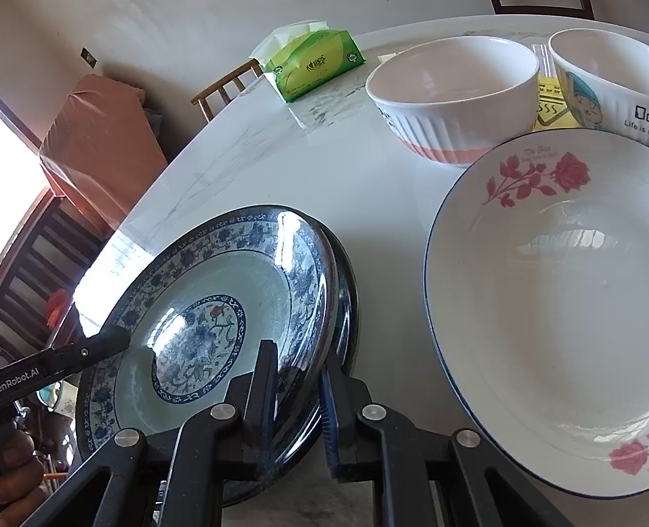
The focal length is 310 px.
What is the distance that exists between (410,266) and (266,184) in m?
0.179

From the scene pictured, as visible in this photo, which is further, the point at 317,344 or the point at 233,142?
the point at 233,142

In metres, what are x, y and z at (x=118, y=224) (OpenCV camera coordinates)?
(-1.464, -0.293, 1.887)

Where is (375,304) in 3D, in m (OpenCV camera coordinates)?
(0.027, 0.021, 0.162)

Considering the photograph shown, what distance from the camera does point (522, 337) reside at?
0.377ft

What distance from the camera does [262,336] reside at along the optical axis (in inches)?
6.05

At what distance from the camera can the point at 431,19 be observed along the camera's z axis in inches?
30.78

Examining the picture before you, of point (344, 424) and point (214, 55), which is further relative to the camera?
point (214, 55)

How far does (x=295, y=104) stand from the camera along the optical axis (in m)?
0.398

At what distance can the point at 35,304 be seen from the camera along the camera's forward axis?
5.769 feet

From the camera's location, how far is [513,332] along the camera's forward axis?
118 mm

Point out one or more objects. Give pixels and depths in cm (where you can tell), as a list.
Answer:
- blue-and-white floral plate (214, 303): 19.0 cm
- white-and-coral ribbed bowl (448, 94): 20.7 cm
- white rose plate (571, 313)

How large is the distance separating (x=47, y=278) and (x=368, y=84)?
2.841 meters

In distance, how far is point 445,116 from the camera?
148 millimetres

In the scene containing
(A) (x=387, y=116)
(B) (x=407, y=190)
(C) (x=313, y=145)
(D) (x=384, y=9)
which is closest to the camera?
(A) (x=387, y=116)

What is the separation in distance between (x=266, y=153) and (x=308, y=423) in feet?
0.996

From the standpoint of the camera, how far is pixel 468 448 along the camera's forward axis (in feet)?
0.206

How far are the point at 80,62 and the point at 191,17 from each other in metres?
1.517
